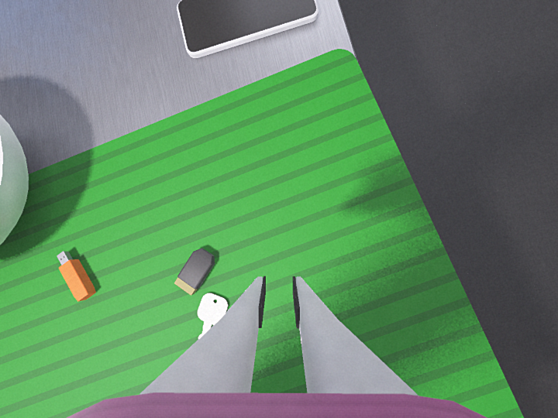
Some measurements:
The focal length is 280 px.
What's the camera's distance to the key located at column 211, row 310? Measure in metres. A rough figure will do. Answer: 0.26 metres
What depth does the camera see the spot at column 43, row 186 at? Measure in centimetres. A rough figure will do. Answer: 30 centimetres
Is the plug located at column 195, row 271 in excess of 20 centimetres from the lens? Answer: yep
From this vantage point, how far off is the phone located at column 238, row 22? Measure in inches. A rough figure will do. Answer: 11 inches
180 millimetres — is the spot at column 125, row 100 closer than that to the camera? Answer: nope
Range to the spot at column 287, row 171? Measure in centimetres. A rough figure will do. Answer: 27 centimetres
